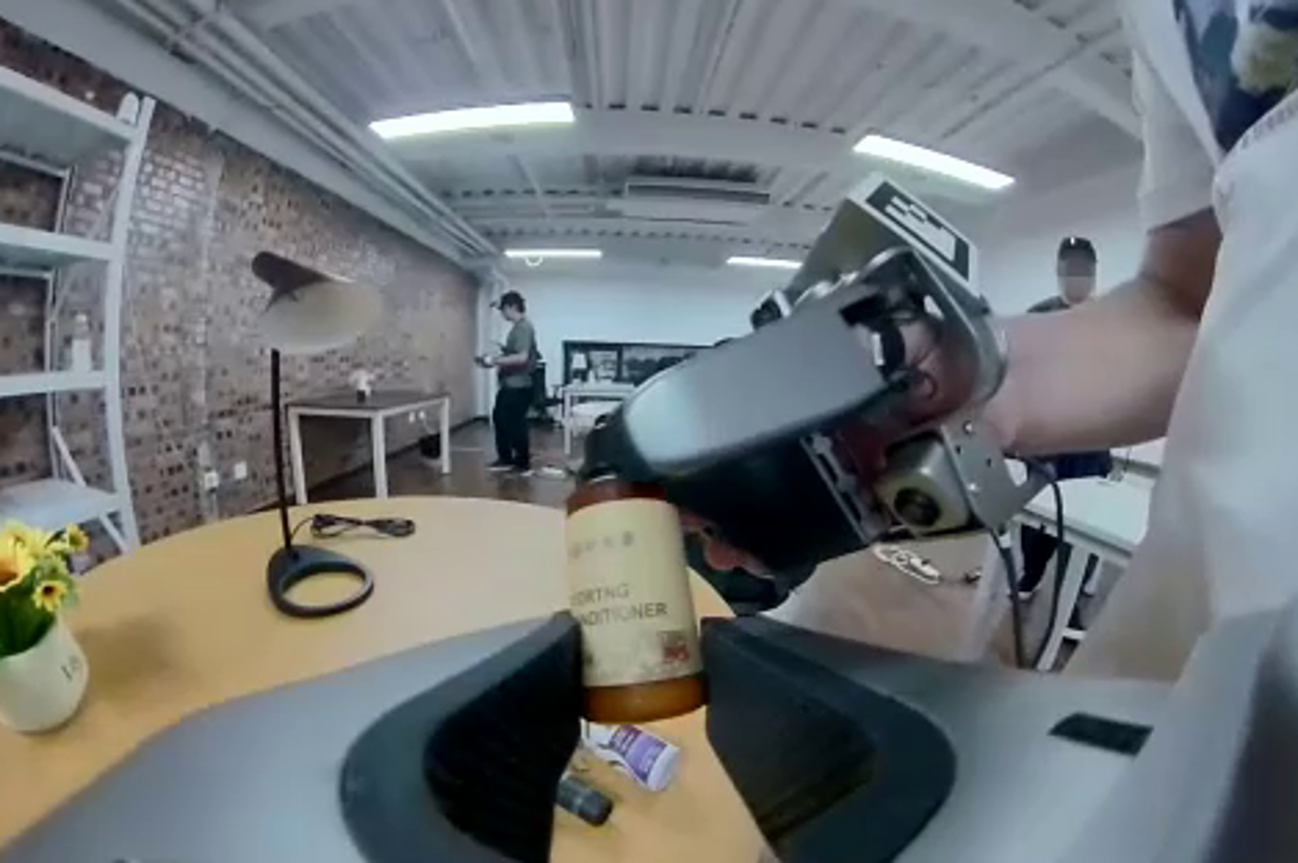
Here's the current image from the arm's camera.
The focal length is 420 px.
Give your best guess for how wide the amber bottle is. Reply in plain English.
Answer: To grasp the amber bottle, the gripper must open about 3.0 centimeters.
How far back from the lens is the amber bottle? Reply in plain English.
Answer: Measured from the camera, the amber bottle is 9.3 centimeters away.
